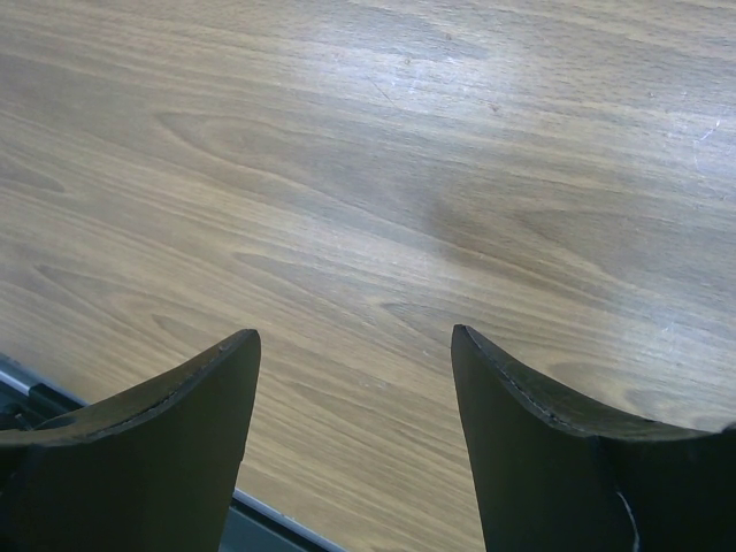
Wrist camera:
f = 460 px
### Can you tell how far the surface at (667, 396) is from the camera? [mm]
205

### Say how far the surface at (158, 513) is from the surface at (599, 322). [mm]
193

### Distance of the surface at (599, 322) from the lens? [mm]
208

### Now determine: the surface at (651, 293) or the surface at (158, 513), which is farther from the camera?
surface at (651, 293)

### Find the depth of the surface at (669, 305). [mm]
195

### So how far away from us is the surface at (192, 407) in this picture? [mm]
94

